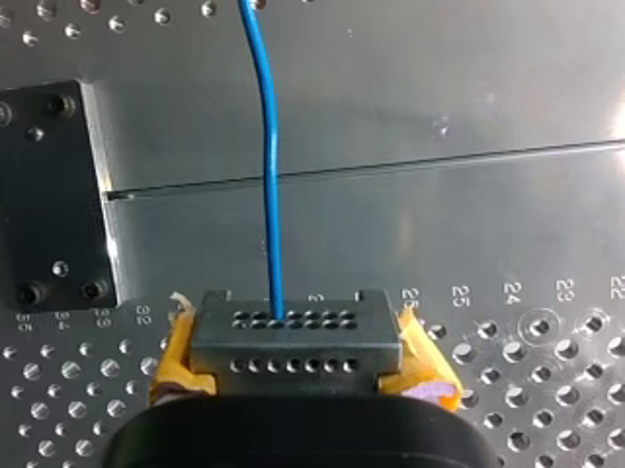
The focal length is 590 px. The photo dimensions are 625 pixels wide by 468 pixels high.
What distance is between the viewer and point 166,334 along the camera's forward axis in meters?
0.265

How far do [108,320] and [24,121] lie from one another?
0.312 ft

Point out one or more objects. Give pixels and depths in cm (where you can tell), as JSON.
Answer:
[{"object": "black bolted plate", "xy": [51, 195], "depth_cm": 25.6}, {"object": "blue cable", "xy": [274, 213]}]

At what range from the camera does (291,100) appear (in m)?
0.240

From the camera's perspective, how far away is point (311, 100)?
24.0cm

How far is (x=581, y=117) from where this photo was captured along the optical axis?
0.229 metres

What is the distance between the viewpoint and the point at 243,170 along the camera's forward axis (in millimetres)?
247

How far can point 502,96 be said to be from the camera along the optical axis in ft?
0.758

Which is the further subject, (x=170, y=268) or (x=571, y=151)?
(x=170, y=268)

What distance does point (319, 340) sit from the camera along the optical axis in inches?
4.46

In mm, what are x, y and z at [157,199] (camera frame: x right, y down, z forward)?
(-68, -15, 254)

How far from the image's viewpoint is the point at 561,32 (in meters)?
0.225

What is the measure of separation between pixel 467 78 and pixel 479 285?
0.082 metres

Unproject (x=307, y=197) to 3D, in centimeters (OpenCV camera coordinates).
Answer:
(-0.2, -1.5, 24.6)

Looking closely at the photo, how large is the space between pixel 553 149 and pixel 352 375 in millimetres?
159

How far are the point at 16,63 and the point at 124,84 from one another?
49 millimetres

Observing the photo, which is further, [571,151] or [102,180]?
[102,180]
